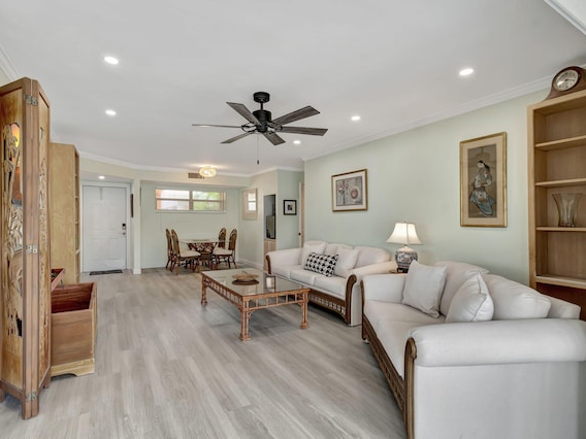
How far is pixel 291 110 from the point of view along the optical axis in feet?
11.9

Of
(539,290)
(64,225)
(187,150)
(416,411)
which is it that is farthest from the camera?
(187,150)

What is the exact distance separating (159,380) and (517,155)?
12.7ft

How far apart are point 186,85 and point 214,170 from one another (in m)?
3.50

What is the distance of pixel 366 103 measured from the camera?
136 inches

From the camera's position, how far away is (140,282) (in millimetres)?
5966

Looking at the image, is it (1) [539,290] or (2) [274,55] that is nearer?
(2) [274,55]

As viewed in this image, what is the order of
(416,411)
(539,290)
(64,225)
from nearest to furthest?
(416,411), (539,290), (64,225)

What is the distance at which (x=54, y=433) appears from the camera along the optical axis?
5.78ft

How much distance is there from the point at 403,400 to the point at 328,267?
8.69 ft

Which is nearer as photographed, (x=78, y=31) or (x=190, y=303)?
(x=78, y=31)

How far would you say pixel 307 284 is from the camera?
173 inches

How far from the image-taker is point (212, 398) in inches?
85.0

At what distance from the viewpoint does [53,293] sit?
2.88m

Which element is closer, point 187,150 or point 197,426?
point 197,426

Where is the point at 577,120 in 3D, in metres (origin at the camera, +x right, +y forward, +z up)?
(2.46, 2.82, 0.87)

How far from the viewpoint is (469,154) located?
141 inches

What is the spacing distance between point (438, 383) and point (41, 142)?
9.19 feet

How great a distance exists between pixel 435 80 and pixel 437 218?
1686 millimetres

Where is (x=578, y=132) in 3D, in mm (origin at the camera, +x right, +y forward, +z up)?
(2464, 2813, 757)

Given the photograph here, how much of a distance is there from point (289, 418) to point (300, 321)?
1.87 metres

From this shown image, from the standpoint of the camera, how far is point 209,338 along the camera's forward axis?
323 centimetres

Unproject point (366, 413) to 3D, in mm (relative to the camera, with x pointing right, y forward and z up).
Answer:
(470, 2026, -1254)
